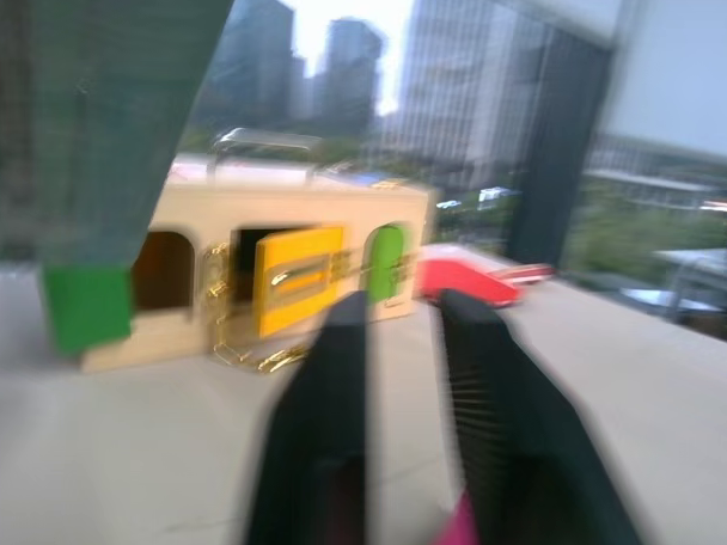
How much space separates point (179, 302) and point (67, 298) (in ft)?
0.24

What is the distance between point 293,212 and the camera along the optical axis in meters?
0.34

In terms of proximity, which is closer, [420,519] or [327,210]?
[420,519]

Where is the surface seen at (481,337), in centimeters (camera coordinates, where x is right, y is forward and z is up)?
(1.9, 7.8, -1.1)

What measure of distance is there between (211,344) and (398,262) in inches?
7.04

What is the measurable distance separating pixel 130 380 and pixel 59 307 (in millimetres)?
61

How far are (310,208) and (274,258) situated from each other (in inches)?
2.41

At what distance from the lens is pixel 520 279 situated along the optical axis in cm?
62.4

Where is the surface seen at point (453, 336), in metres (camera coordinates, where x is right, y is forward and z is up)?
(0.016, 0.086, -0.012)

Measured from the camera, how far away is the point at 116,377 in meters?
0.29

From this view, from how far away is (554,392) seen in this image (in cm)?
7.0

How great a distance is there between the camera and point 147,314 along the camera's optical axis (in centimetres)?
30.1

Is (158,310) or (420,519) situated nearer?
(420,519)

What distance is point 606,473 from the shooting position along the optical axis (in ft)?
0.20

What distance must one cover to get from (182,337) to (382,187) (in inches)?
7.98

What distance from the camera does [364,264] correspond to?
40.5cm

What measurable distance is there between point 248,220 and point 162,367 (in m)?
0.11

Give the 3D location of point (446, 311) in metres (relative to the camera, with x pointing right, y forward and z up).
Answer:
(0.016, 0.091, -0.007)

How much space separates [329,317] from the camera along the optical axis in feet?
0.28

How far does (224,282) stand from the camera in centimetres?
32.5
